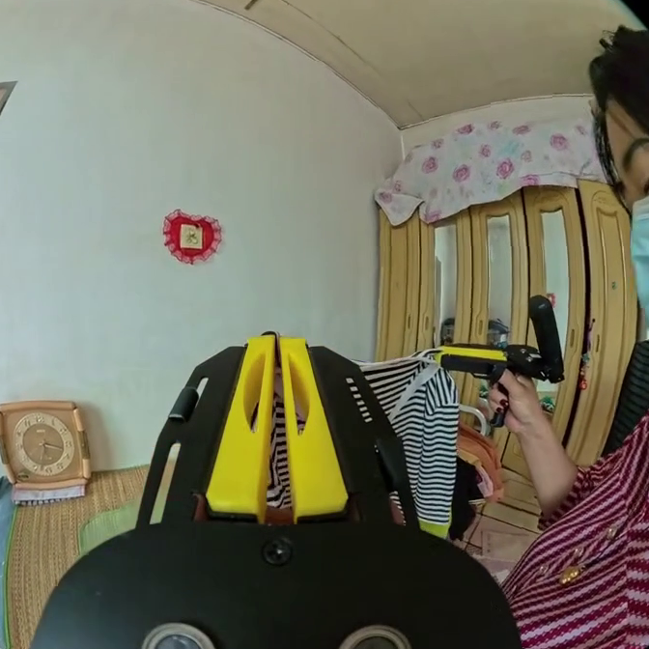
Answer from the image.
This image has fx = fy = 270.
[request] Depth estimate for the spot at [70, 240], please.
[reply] around 102.9 centimeters
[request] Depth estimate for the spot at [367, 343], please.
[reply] around 289.9 centimeters
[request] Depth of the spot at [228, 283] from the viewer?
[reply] around 177.0 centimeters
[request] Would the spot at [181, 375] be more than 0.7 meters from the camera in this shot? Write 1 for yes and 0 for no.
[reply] 1
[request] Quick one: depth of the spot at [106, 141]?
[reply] around 107.5 centimeters
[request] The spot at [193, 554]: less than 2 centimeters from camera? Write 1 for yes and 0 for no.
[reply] 0
